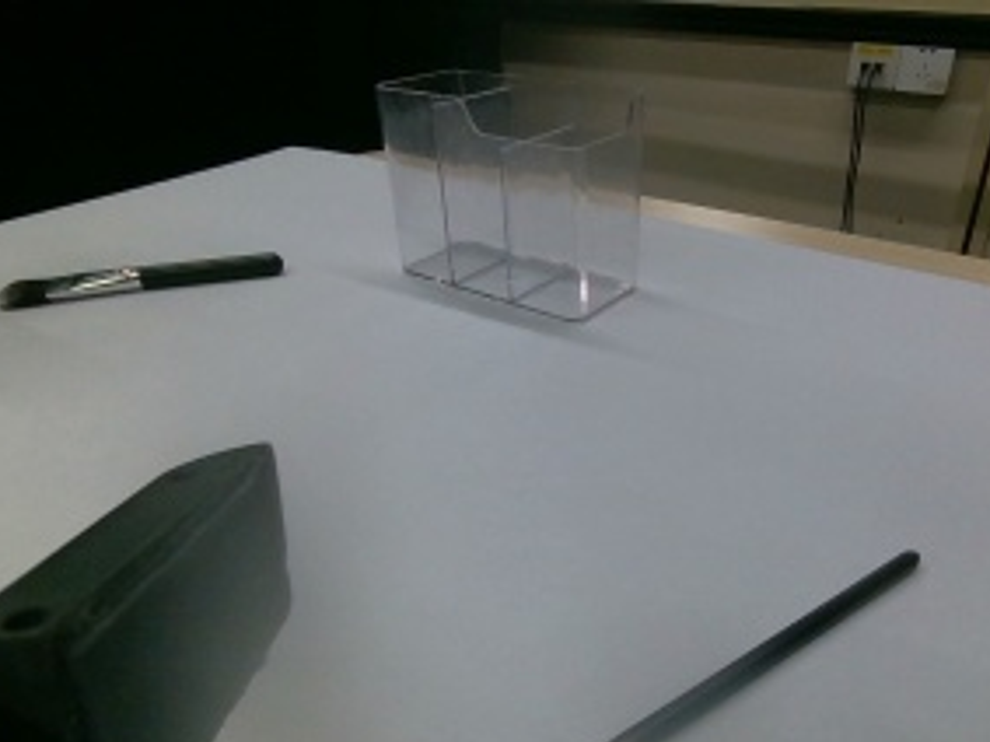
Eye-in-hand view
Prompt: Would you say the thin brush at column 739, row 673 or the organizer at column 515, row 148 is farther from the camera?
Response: the organizer

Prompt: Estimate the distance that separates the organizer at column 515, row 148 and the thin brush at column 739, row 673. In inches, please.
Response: about 9.9 inches

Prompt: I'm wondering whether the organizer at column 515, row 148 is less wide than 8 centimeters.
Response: no

